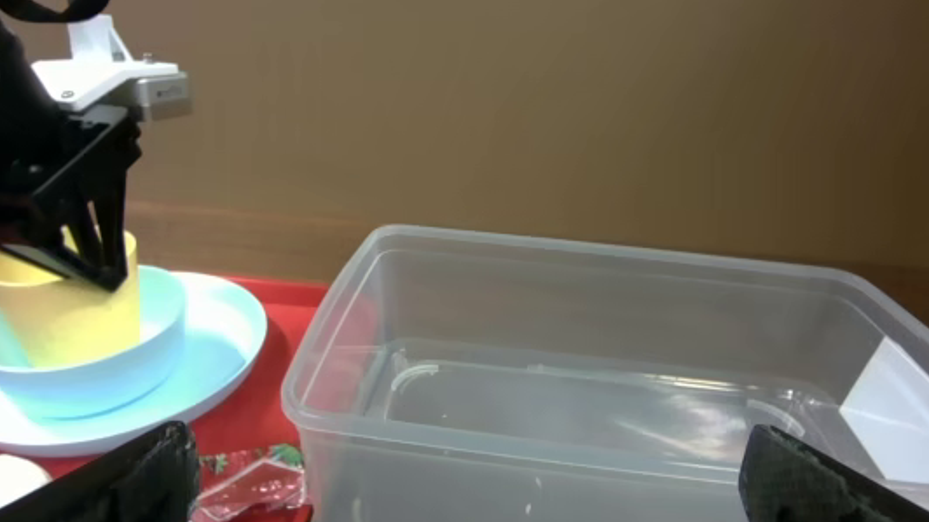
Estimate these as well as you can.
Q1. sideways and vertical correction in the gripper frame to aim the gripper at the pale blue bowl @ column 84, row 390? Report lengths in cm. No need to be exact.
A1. Left: 21 centimeters / down: 13 centimeters.

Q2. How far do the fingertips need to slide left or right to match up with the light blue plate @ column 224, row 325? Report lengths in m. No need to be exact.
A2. Left: 0.18 meters.

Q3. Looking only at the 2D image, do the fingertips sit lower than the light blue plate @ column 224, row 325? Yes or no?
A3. Yes.

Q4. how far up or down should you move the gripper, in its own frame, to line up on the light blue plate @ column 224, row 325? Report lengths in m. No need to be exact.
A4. Down: 0.16 meters.

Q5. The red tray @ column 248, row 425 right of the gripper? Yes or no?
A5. No.

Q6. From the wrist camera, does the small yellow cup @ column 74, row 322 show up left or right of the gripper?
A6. Left.

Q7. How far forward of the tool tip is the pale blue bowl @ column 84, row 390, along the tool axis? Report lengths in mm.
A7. 172 millimeters.

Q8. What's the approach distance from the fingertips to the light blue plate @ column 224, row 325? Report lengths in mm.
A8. 278 millimeters.

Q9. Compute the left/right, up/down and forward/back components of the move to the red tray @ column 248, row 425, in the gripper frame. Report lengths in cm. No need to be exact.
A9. Left: 13 centimeters / down: 17 centimeters / forward: 19 centimeters.

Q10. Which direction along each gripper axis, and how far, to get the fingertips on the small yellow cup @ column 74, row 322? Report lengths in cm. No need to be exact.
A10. Left: 23 centimeters / down: 10 centimeters / forward: 20 centimeters.

